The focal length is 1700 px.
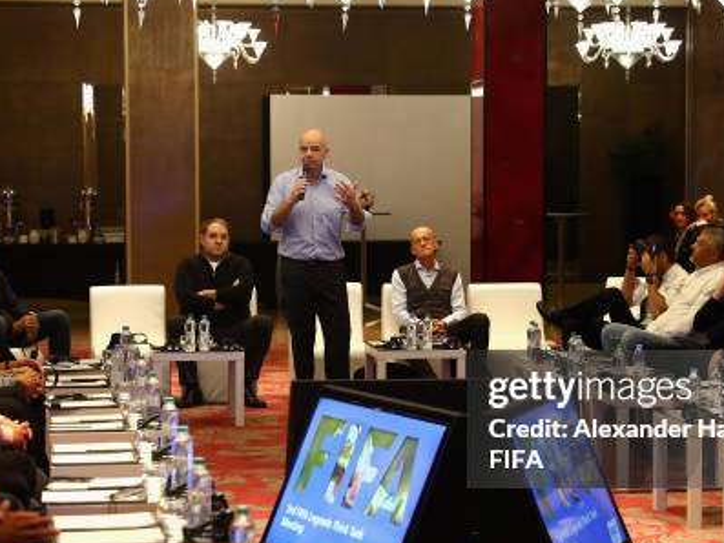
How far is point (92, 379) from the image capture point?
8239 millimetres

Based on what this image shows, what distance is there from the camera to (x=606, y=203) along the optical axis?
1961 cm

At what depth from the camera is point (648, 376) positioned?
27.5ft

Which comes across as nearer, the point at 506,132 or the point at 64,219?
the point at 506,132

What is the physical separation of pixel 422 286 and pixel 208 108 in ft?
30.0

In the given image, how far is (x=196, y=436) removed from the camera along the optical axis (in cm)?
990

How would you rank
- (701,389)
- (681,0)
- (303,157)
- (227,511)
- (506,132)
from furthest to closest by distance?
(681,0) → (506,132) → (303,157) → (701,389) → (227,511)

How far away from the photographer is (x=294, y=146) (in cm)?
1787

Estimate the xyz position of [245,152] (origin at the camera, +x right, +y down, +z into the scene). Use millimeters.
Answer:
(-1343, -1375, 19603)

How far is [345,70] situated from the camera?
19.3 metres

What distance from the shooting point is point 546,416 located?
237 inches

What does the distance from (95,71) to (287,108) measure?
8.60 ft

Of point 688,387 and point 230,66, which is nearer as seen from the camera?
point 688,387

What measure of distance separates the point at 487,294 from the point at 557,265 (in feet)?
27.6

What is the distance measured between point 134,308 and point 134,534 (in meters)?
6.78

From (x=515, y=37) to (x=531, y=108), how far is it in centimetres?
55

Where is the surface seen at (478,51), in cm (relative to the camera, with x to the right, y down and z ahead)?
(90, -169, 1311)

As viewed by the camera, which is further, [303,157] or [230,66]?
[230,66]

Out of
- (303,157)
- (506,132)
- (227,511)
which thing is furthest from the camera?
(506,132)

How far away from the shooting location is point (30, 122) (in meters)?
19.3

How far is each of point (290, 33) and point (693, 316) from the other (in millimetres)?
10488

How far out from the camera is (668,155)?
63.1 ft

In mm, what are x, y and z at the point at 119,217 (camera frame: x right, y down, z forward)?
(-2750, -610, 19299)
